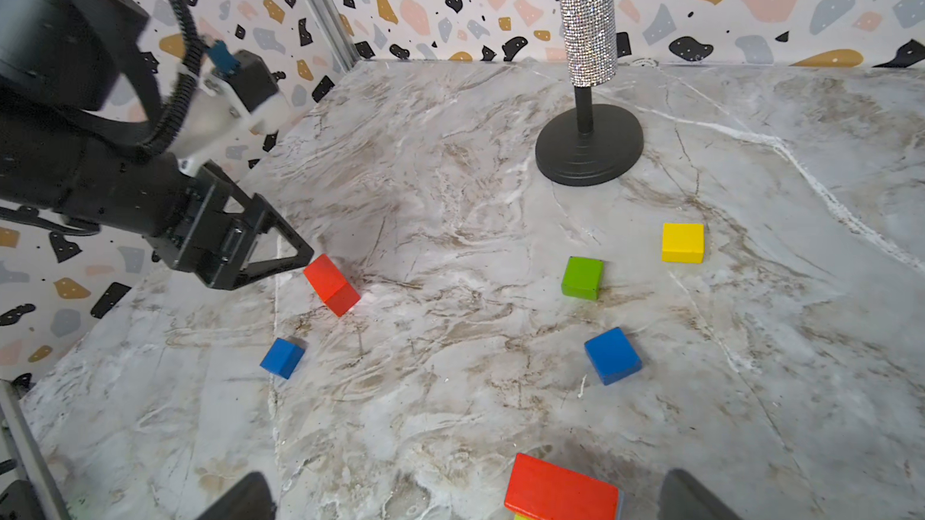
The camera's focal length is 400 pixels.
- distance from the yellow cube located at (683, 242) to the tower located at (562, 500) (centimetres)?
- 21.4 centimeters
- Compare the blue cube located at (614, 355) with the green cube located at (583, 277): which one is closer to the camera?
- the blue cube
- Jaw opening for the blue cube located at (614, 355) (centimetres)?
- 3.1 centimeters
